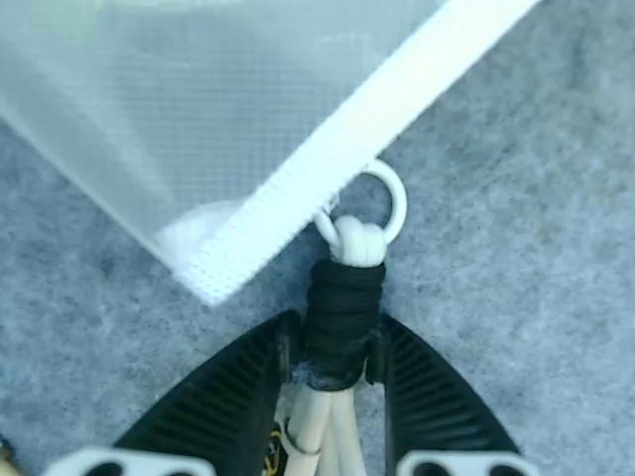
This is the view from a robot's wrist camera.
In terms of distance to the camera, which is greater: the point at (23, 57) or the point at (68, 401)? point at (68, 401)
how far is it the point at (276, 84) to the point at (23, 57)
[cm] 5.6
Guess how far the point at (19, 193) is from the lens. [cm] 10.8
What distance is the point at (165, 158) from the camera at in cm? 10.6
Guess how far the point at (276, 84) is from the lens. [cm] 10.0
